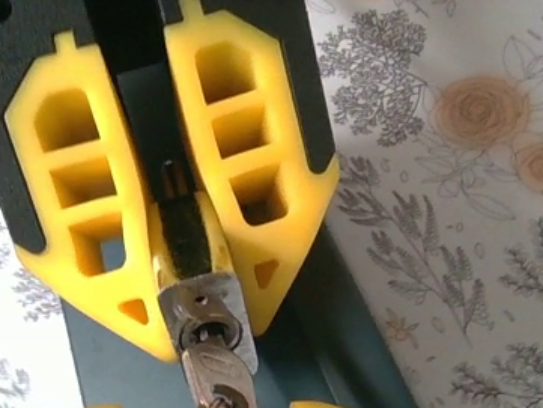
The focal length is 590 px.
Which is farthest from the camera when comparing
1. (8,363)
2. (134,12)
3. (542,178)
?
(8,363)

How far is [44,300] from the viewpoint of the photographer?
0.30m

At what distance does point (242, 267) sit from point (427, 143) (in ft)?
0.64

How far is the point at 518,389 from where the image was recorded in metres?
0.24

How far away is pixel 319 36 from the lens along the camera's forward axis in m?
0.33

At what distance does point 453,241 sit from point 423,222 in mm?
15

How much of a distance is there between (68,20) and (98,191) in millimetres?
32

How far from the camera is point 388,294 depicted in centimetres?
26.3

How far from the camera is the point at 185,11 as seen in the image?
10.2 cm

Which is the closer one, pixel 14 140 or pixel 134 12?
pixel 14 140

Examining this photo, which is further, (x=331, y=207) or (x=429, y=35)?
(x=429, y=35)

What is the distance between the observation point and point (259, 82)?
4.22 inches

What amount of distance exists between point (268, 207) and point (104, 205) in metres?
0.03

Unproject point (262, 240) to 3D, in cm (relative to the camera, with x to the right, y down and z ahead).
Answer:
(-0.2, 0.7, 11.3)

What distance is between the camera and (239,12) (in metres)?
0.10

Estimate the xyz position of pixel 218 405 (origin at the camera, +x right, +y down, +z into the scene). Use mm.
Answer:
(-9, 34, 98)

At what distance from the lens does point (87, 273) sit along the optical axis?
0.11m

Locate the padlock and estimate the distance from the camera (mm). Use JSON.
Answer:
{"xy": [199, 300], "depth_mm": 103}

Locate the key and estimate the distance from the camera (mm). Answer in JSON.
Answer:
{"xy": [224, 377], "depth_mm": 101}
